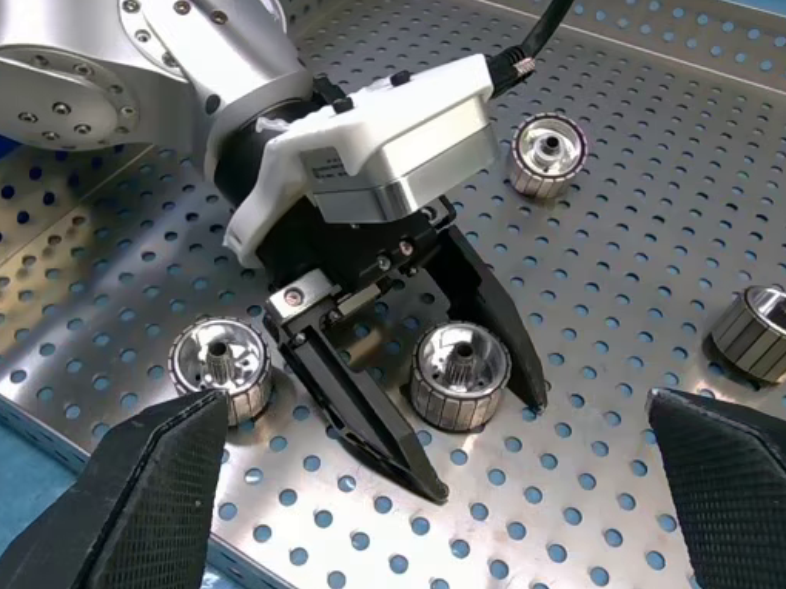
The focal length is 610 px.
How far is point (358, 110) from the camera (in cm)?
14.8
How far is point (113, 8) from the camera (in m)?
0.182
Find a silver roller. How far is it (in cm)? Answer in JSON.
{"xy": [461, 364], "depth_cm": 21.9}
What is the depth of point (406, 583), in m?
0.193
